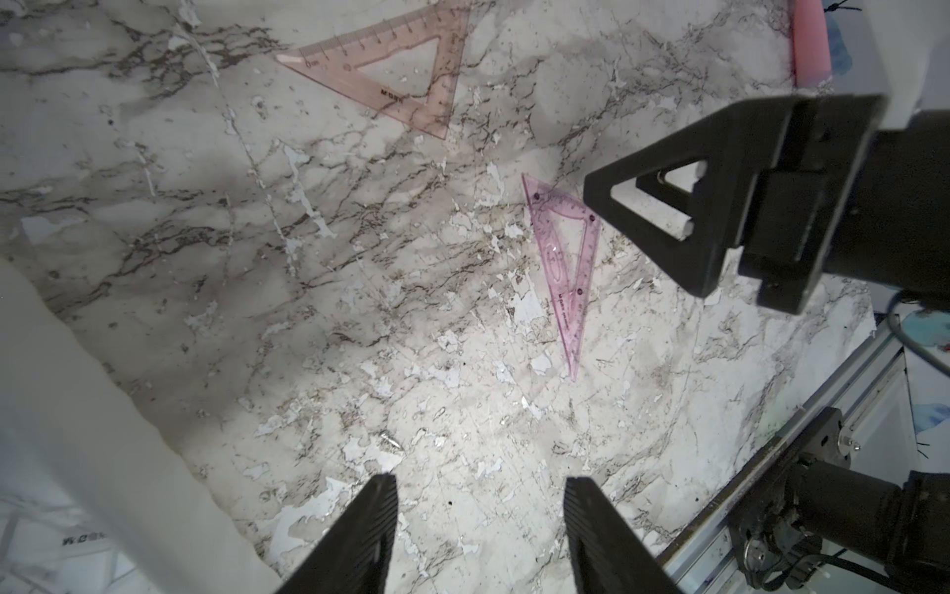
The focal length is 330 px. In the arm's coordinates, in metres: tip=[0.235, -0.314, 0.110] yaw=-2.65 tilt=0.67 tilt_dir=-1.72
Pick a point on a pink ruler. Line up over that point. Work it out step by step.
Pink ruler: pixel (549, 203)
Going straight down, the gripper lands at: (402, 410)
Error right in the picture ~ 0.095 m
Error up in the picture ~ 0.120 m
Picture right, in the arm's axes = (cos(yaw), sin(yaw)) = (cos(-2.65), sin(-2.65)) = (-0.882, -0.472)
Picture up, in the arm's axes = (-sin(yaw), cos(yaw)) = (0.472, -0.882)
Move = error right * picture right + error up * picture up = 0.095 * (-0.882, -0.472) + 0.120 * (0.472, -0.882) = (-0.027, -0.151) m
New position = tip + move = (0.235, -0.314) + (-0.027, -0.151) = (0.208, -0.465) m
Distance to move = sqrt((-0.027)**2 + (-0.151)**2) = 0.153 m
Lined up before moving (within 0.02 m)? 0.153 >= 0.02, so no
